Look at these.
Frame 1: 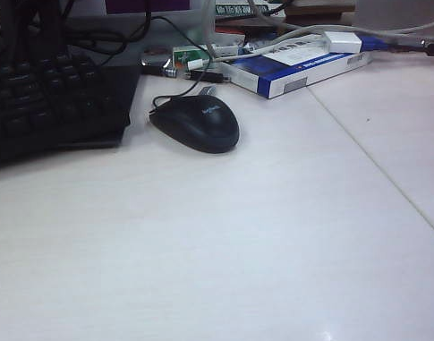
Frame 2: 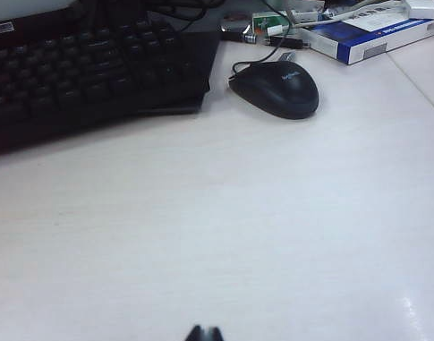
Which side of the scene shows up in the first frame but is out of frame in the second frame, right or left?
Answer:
Right.
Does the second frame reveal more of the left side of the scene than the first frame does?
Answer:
Yes.
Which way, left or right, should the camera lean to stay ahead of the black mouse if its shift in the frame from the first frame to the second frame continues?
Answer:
Right.
